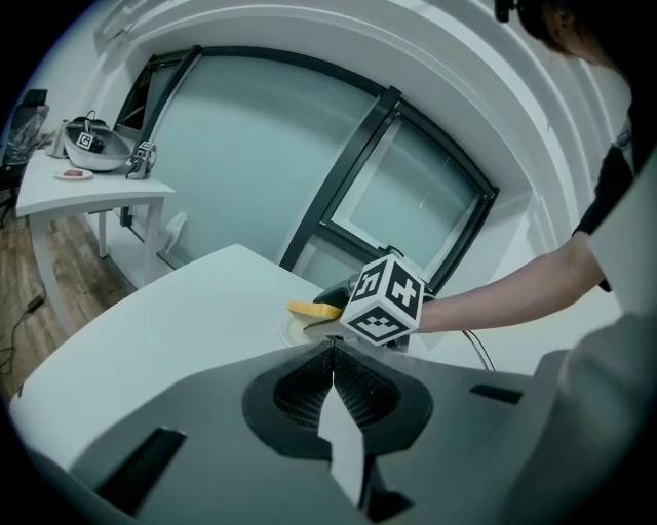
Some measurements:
Pixel (447, 147) and the plate at (290, 331): which is further from the camera?
A: pixel (447, 147) B: the plate at (290, 331)
A
Pixel (311, 218) and pixel (345, 270): which is further from the camera?
A: pixel (345, 270) B: pixel (311, 218)
A
how about pixel (272, 188), is it farther than 52 cm from the camera
A: No B: Yes
B
